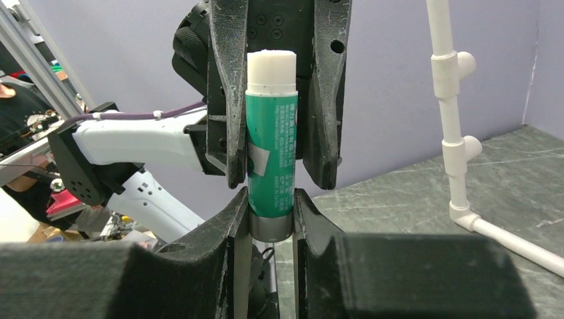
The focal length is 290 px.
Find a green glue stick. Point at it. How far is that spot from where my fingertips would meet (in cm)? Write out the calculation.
Where the fingertips would meet: pixel (276, 194), depth ≈ 14.9 cm
Green glue stick: pixel (271, 63), depth ≈ 9.9 cm
Forward = object depth − fingertip depth = 9.9 − 14.9 = -5.0 cm
Right of the fingertips ≈ 0.0 cm
Down from the fingertips ≈ -5.1 cm
Total distance = √(forward² + right² + down²) = √((-5.0)² + 0.0² + (-5.1)²) = 7.1 cm
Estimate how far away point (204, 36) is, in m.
0.24
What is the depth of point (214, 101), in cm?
17.5
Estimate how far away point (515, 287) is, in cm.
3.0
